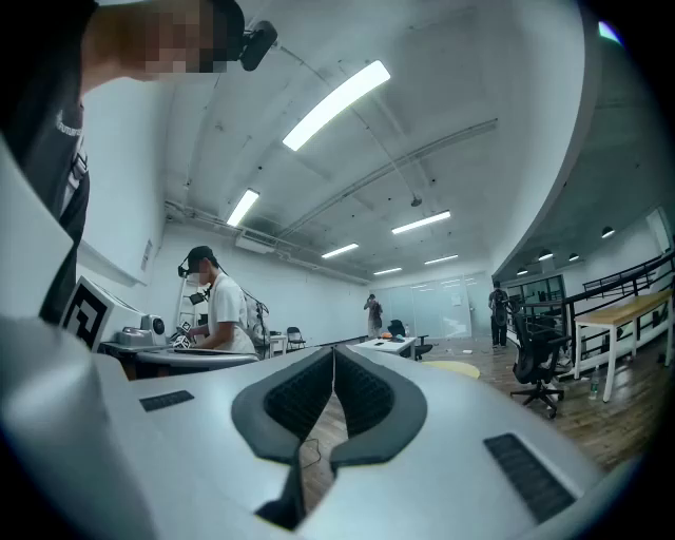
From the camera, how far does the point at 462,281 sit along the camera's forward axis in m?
5.245

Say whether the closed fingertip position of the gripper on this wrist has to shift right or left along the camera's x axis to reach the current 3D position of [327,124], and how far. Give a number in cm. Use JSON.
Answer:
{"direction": "left", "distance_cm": 9.4}

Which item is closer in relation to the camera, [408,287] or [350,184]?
[350,184]

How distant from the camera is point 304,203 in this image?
3286 mm

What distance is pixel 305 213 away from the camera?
11.854 feet

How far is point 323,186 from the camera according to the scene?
284.6 centimetres

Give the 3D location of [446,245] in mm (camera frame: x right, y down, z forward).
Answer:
(4649, -968, 5826)

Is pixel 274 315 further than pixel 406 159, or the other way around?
pixel 274 315

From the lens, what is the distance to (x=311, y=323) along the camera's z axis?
5.359 meters

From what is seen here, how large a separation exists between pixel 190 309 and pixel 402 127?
17.407 ft

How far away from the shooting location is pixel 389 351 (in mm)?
1657

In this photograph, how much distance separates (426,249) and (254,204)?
6456 mm

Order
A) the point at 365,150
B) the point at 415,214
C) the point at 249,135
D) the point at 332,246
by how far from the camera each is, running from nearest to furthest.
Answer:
1. the point at 249,135
2. the point at 365,150
3. the point at 415,214
4. the point at 332,246

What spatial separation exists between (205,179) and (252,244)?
188.1 centimetres

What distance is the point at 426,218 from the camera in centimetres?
276.8

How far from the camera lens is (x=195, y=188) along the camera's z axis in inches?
94.36

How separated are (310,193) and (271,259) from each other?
261.4 cm

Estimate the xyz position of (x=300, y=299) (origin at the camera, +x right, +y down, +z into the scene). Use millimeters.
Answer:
(-1179, 1032, 5241)

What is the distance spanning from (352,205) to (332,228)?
1192 millimetres

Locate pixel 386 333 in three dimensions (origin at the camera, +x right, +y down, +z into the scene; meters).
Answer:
(0.833, 1.061, 2.411)

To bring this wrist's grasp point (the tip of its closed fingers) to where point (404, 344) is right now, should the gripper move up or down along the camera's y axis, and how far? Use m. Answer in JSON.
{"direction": "down", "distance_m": 0.948}

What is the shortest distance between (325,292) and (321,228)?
2.560m

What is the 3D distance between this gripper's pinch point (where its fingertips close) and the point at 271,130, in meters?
2.641

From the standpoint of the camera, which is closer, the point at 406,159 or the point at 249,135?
the point at 249,135

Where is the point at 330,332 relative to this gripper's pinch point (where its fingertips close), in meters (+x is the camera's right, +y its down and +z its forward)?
(-0.164, 2.420, 5.758)

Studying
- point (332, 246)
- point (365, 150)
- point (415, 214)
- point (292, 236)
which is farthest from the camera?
point (332, 246)

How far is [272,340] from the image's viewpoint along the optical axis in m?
2.643
